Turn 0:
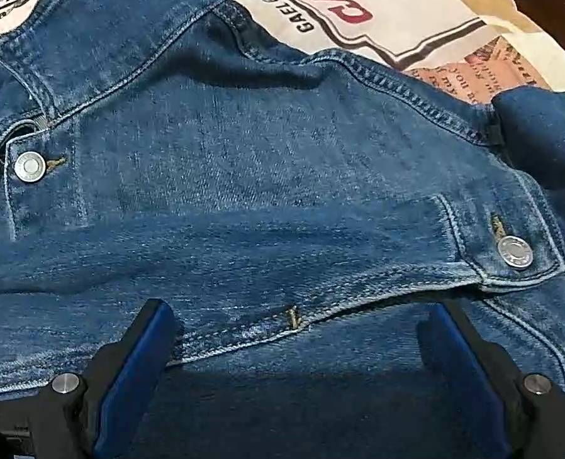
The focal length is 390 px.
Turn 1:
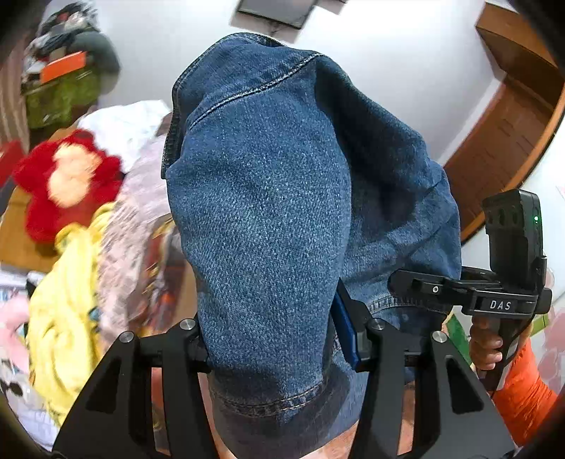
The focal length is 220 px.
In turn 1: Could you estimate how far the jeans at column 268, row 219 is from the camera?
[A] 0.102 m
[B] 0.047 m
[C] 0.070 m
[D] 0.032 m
[C] 0.070 m

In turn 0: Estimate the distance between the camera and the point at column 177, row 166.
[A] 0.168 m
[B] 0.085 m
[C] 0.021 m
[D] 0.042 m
[A] 0.168 m

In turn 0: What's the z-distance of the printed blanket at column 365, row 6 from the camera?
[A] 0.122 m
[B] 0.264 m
[B] 0.264 m

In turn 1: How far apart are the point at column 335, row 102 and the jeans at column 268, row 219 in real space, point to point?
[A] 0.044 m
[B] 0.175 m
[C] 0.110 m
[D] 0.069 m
[D] 0.069 m

